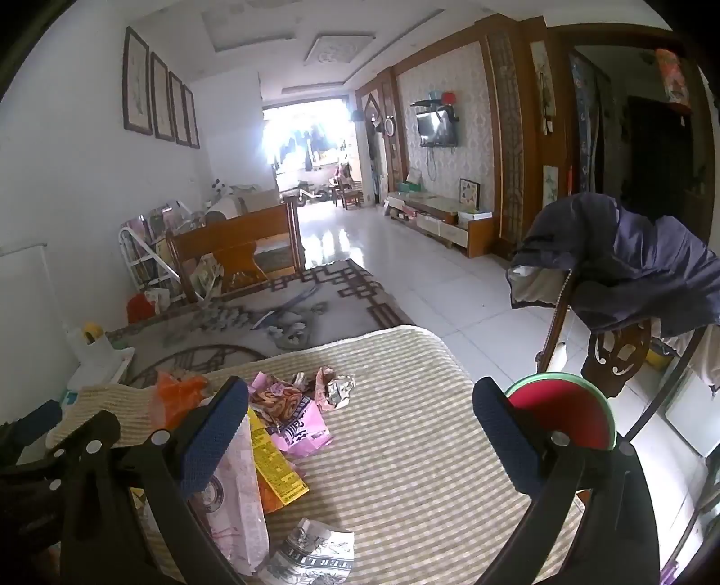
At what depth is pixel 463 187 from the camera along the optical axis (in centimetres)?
268.8

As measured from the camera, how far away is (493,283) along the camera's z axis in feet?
6.64

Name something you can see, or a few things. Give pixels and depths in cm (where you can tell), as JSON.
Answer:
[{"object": "dark jacket", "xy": [630, 274]}, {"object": "yellow packet", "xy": [275, 463], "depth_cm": 22.1}]

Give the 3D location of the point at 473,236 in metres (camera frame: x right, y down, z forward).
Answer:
(1.062, -0.625, 2.397)

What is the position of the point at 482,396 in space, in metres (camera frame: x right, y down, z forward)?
(0.044, 0.034, 0.089)

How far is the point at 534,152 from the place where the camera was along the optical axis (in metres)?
1.65

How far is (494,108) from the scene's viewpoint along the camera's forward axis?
177.5 centimetres

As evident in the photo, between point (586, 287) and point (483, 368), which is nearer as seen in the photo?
point (586, 287)

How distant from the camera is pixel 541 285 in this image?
602mm

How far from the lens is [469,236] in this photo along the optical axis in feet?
7.81

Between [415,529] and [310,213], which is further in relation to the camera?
[310,213]

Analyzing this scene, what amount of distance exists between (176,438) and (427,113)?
3.64 meters

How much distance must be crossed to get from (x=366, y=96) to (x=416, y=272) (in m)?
3.73

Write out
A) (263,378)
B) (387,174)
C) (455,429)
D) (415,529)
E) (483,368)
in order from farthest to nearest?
1. (387,174)
2. (483,368)
3. (263,378)
4. (455,429)
5. (415,529)

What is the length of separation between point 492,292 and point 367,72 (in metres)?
3.82

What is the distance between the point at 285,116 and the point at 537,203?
14.904ft

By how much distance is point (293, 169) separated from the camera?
4774 mm

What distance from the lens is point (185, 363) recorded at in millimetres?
466
